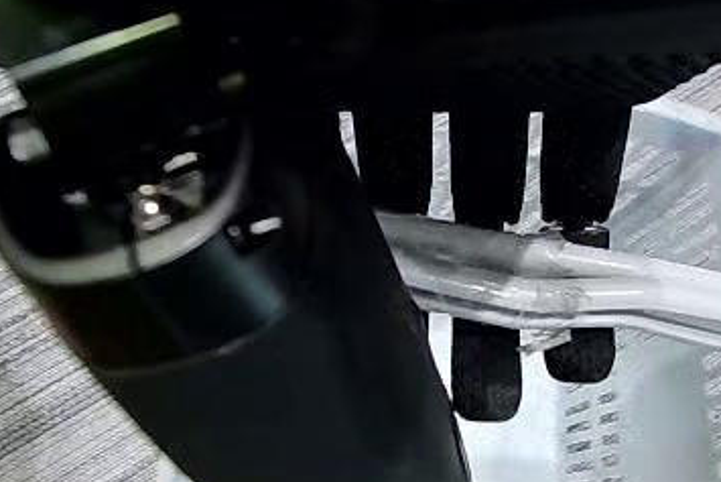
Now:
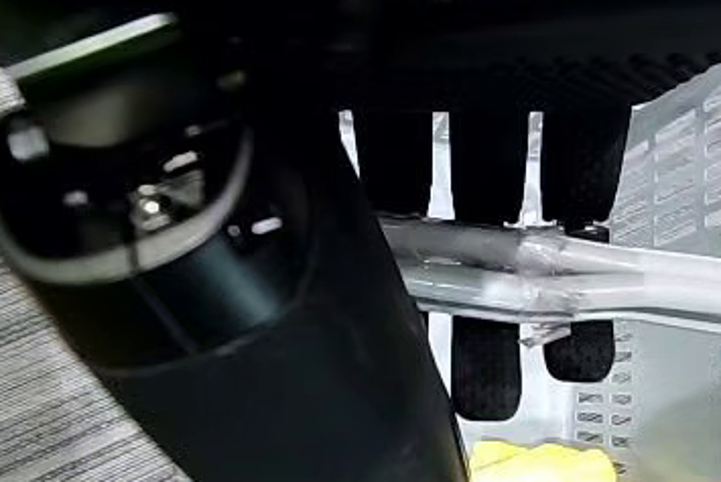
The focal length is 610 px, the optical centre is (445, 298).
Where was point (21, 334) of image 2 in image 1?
[3, 452]
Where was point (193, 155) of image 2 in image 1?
on the gripper
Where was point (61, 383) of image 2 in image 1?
out of view
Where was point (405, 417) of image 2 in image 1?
on the gripper
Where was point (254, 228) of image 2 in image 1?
on the gripper
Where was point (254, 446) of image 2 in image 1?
on the gripper
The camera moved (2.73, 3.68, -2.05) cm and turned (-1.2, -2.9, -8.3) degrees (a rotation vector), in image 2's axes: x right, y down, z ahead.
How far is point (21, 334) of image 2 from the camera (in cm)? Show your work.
Match in image 1: (3, 452)
Lens distortion: small
Without the rotation = (3, 452) rotated by (1.2, 2.9, 8.3) degrees = (34, 373)
Disparity in y = 373 − 334 = 39 px
Pixels from centre = 373 − 298 = 75 px
Depth = (focal length × move down − pixels from centre × move ahead) ÷ disparity = (610 × 3.68 − 75 × (-2.05)) ÷ 39 = (2244.8 − (-153.75)) ÷ 39 = 2398.55 ÷ 39 = 61.5 cm
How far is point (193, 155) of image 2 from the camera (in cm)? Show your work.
Match in image 1: it moves with the camera, so can't triangulate
Estimated depth ≈ 5.2 cm
